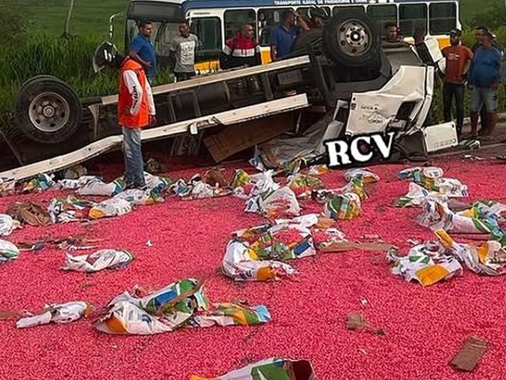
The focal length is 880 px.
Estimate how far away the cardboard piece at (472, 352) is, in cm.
407.0
